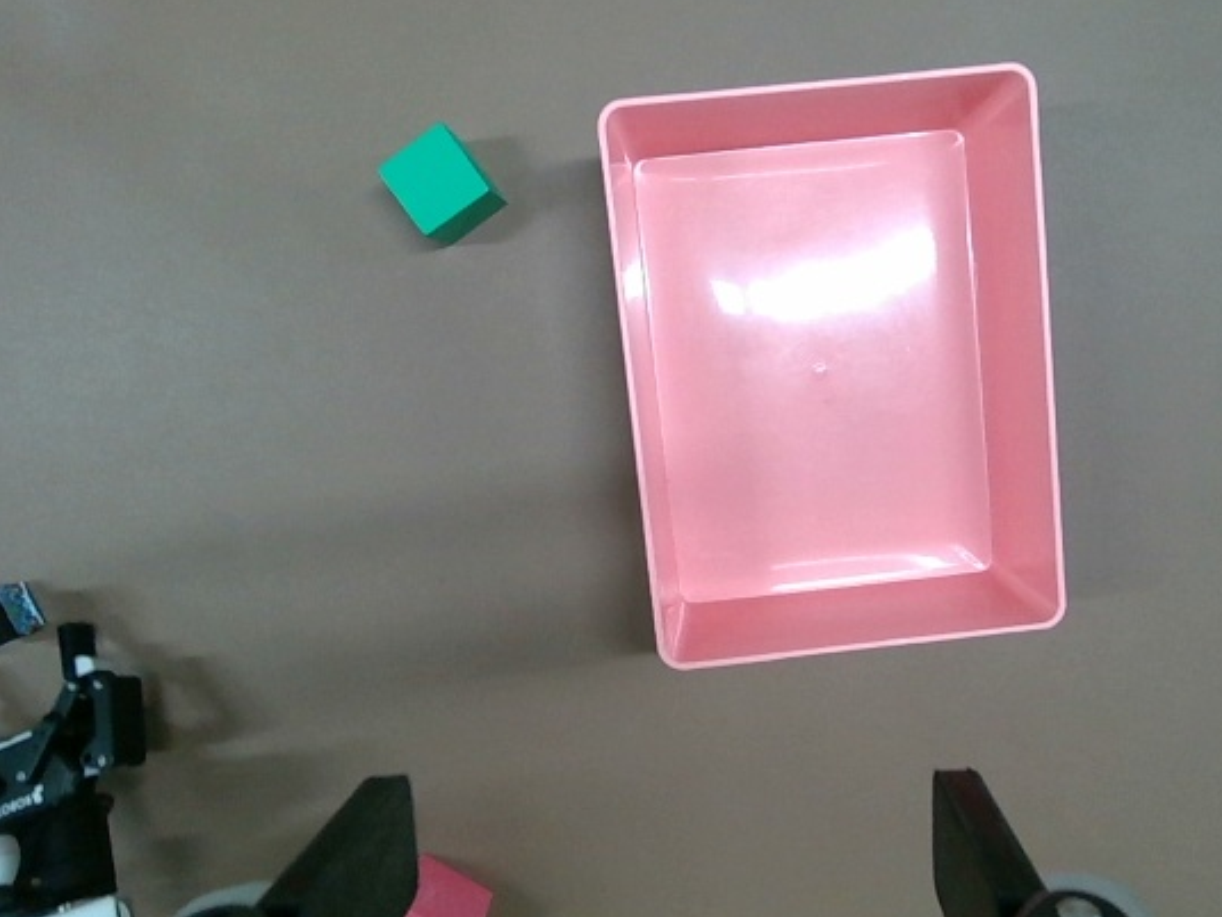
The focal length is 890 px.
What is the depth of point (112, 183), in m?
0.560
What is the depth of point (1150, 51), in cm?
57.1
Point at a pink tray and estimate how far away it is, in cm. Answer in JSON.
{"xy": [831, 245], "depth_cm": 58.1}
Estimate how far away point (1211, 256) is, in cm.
58.9
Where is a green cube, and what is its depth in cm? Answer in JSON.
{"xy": [436, 181], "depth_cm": 52.3}
